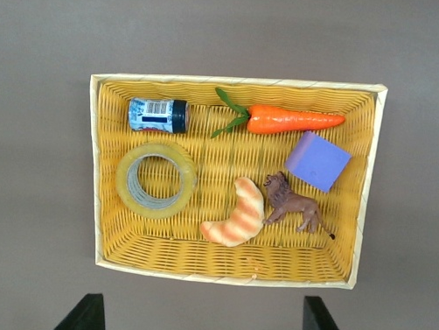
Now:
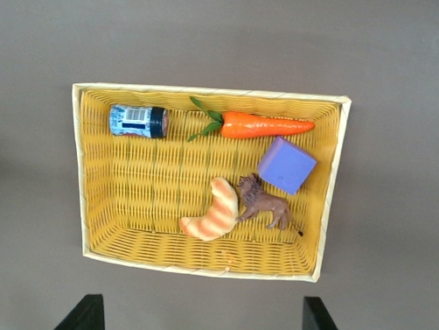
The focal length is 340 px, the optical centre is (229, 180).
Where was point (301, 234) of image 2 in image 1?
[333, 237]
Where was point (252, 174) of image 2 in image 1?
[279, 172]
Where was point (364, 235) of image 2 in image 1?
[398, 238]
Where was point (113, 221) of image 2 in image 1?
[128, 228]
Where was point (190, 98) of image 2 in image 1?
[215, 89]
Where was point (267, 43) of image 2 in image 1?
[293, 34]
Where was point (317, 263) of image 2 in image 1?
[352, 267]
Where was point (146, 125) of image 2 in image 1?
[168, 118]
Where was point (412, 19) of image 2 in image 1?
out of view
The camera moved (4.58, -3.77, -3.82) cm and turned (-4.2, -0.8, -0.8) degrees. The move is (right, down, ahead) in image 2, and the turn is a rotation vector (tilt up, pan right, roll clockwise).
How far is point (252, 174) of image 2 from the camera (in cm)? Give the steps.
Match in image 1: (279, 172)
Lens distortion: small
Corrected for the turn = (279, 172) rotated by (4.2, 0.8, 0.8) degrees = (284, 148)
Disparity in x = 284 - 252 = 32 px
Pixels from centre = 284 - 229 = 55 px
Depth = (focal length * move right - pixels from centre * move ahead) / disparity = (340 * 4.58 - 55 * (-3.82)) / 32 = (1557.2 - (-210.1)) / 32 = 1767.3 / 32 = 55.2 cm
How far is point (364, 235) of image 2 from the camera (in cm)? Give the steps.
Match in image 1: (398, 238)
Lens distortion: small
Corrected for the turn = (398, 238) rotated by (4.2, 0.8, 0.8) degrees = (402, 215)
Disparity in x = 402 - 364 = 38 px
Pixels from centre = 402 - 229 = 173 px
Depth = (focal length * move right - pixels from centre * move ahead) / disparity = (340 * 4.58 - 173 * (-3.82)) / 38 = (1557.2 - (-660.86)) / 38 = 2218.06 / 38 = 58.4 cm
